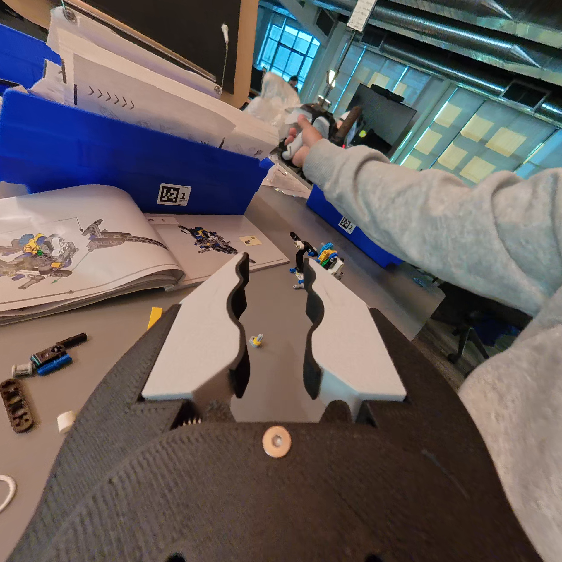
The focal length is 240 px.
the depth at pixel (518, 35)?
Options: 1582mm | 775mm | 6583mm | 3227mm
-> 3227mm
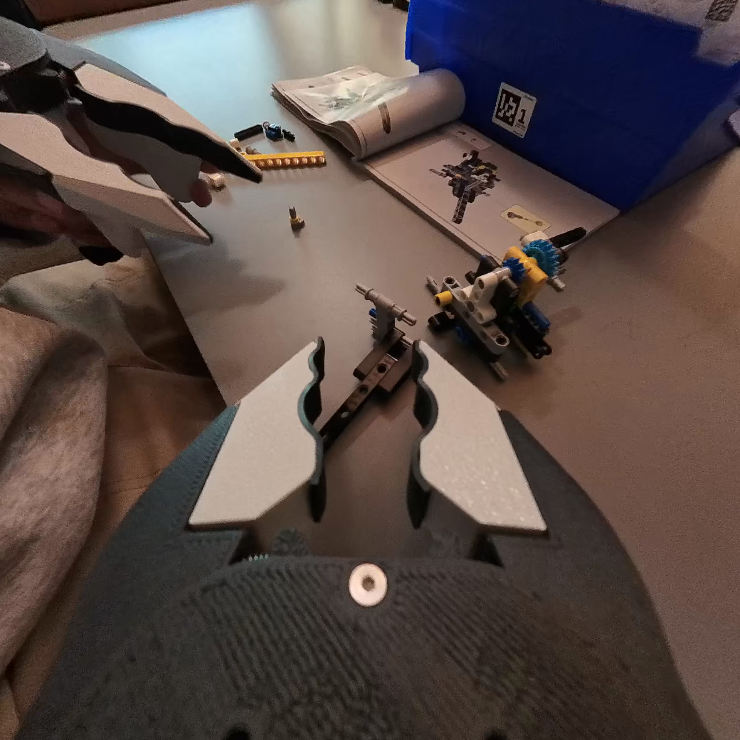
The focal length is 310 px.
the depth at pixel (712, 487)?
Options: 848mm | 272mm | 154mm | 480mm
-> 154mm
